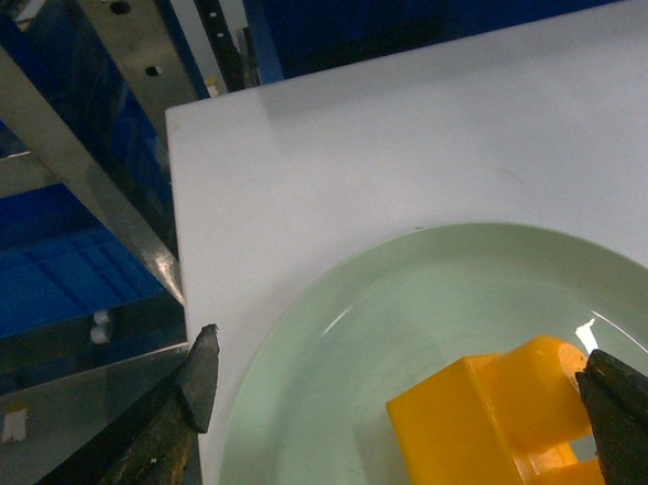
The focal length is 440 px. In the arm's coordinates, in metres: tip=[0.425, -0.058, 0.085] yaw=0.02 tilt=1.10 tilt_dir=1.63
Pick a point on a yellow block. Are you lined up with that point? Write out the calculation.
Yellow block: pixel (501, 447)
Going straight down, the gripper lands at: (396, 424)
Error right in the image: about 0.026 m
Error up in the image: about -0.013 m
Image right, in the arm's axes = (cos(yaw), sin(yaw)) = (cos(0.02), sin(0.02)) = (1.000, 0.020)
Image up, in the arm's axes = (-sin(yaw), cos(yaw)) = (-0.020, 1.000)
Move = error right * image right + error up * image up = 0.026 * (1.000, 0.020) + (-0.013) * (-0.020, 1.000) = (0.026, -0.012) m
Target = tip + move = (0.425, -0.058) + (0.026, -0.012) = (0.451, -0.070) m
Distance to move = sqrt(0.026^2 + (-0.012)^2) = 0.029 m
Lined up (within 0.02 m)? 0.029 >= 0.02, so no
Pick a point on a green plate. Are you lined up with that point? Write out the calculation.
Green plate: pixel (322, 439)
Going straight down, the gripper lands at: (396, 424)
Error right in the image: about -0.026 m
Error up in the image: about 0.001 m
Image right, in the arm's axes = (cos(yaw), sin(yaw)) = (cos(0.02), sin(0.02)) = (1.000, 0.020)
Image up, in the arm's axes = (-sin(yaw), cos(yaw)) = (-0.020, 1.000)
Move = error right * image right + error up * image up = -0.026 * (1.000, 0.020) + 0.001 * (-0.020, 1.000) = (-0.026, 0.000) m
Target = tip + move = (0.425, -0.058) + (-0.026, 0.000) = (0.399, -0.058) m
Distance to move = sqrt((-0.026)^2 + 0.000^2) = 0.026 m
Lined up (within 0.02 m)? 0.026 >= 0.02, so no
